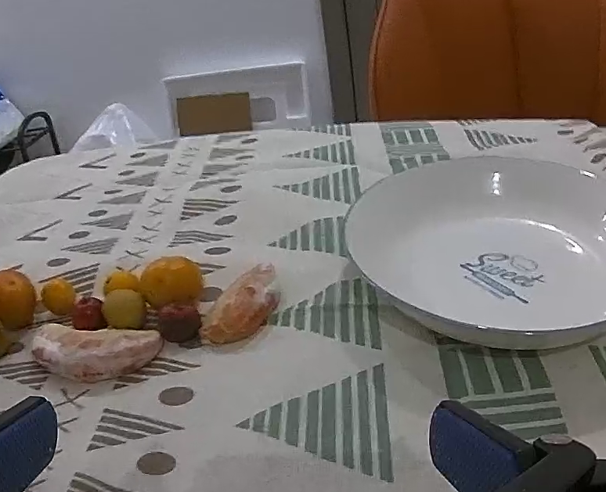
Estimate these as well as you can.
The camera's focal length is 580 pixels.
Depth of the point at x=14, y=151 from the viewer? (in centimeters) 188.5
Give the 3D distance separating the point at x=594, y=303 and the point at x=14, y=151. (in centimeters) 200.9
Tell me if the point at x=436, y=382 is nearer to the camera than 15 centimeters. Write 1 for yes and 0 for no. 0
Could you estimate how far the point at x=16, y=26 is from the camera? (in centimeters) 177.0
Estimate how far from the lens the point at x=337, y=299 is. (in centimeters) 34.9
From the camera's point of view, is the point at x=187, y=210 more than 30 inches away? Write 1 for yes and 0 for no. 0
